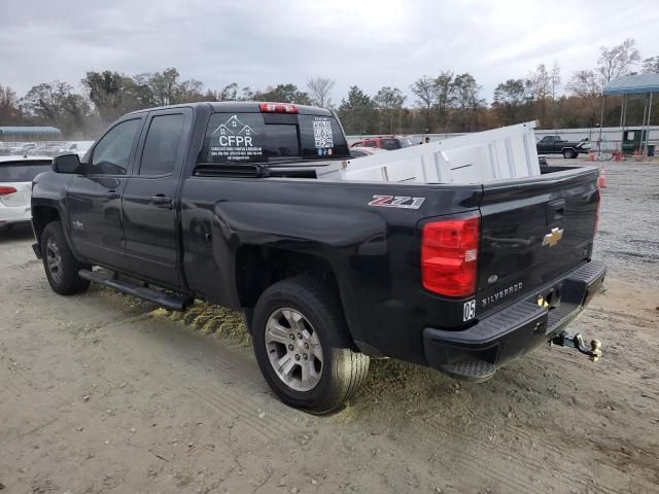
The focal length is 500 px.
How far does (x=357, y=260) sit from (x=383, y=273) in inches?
6.5

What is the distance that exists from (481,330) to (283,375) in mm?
1417

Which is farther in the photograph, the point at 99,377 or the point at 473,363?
the point at 99,377

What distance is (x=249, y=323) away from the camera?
363cm

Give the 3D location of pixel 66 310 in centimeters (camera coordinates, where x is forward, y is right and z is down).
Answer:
(535, -281, 68)

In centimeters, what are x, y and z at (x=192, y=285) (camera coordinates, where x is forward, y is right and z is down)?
(386, -106, 30)

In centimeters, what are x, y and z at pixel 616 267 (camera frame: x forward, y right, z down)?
(646, 370, 26)

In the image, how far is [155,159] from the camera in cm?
414

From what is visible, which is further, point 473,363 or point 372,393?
point 372,393

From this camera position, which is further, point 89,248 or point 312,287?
point 89,248

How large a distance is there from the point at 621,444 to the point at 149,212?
142 inches

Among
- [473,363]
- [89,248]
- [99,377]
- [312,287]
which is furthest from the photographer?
[89,248]

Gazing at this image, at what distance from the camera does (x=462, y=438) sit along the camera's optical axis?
117 inches

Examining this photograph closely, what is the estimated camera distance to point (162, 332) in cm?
467

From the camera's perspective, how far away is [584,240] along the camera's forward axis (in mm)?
3451

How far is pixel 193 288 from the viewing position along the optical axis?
3.88 meters

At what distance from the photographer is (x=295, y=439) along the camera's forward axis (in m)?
3.00

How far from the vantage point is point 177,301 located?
4082 millimetres

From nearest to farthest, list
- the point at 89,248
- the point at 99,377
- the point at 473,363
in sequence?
1. the point at 473,363
2. the point at 99,377
3. the point at 89,248

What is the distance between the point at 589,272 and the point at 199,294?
2.82m

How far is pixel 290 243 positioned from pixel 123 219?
6.86ft

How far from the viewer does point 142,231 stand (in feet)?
13.6

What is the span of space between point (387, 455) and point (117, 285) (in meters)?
2.99
